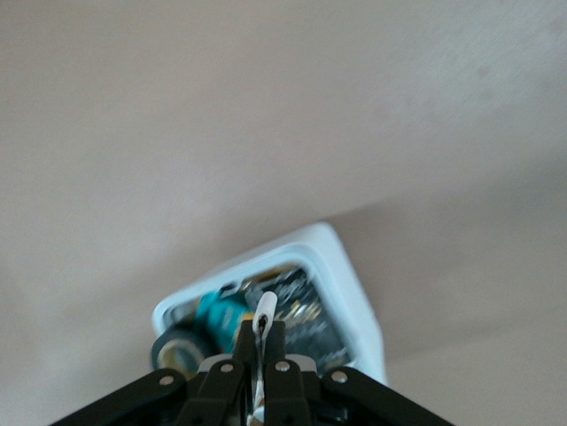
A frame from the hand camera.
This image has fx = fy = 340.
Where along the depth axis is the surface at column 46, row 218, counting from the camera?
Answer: 443mm
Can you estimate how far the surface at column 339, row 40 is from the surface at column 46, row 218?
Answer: 419mm
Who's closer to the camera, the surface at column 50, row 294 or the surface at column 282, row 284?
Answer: the surface at column 282, row 284
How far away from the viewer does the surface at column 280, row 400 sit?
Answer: 93mm
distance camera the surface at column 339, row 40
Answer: 317mm
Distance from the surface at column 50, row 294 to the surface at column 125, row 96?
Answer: 291mm
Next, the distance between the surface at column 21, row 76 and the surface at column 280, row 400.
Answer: 506mm
